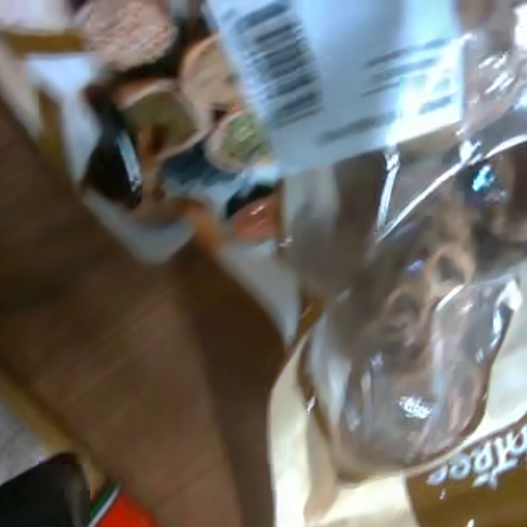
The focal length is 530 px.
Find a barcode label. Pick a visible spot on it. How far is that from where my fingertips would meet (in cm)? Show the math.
Where the fingertips would meet: pixel (342, 480), depth ≈ 9.5 cm
Barcode label: pixel (318, 66), depth ≈ 10.9 cm
Ahead = object depth − fingertip depth = 10.9 − 9.5 = 1.4 cm
Right of the fingertips ≈ -0.5 cm
Down from the fingertips ≈ -8.1 cm
Straight-line distance = √(ahead² + right² + down²) = √(1.4² + (-0.5)² + (-8.1)²) = 8.2 cm
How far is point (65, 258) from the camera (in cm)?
15.4
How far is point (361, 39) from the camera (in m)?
0.105
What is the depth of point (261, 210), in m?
0.124
